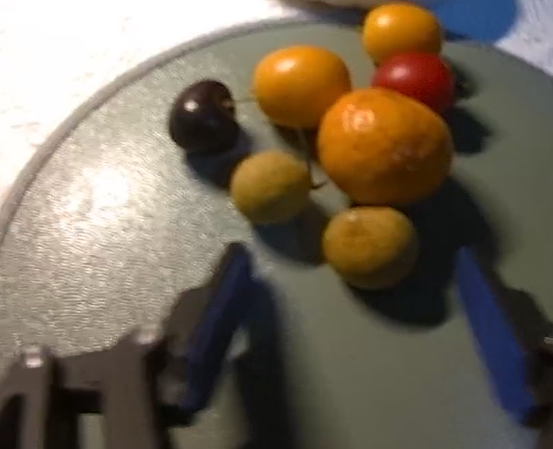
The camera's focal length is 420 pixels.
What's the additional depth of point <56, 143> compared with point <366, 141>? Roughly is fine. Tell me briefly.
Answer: Estimated 4 cm.
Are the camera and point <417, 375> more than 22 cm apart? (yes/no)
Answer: No
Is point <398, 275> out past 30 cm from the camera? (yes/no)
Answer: No
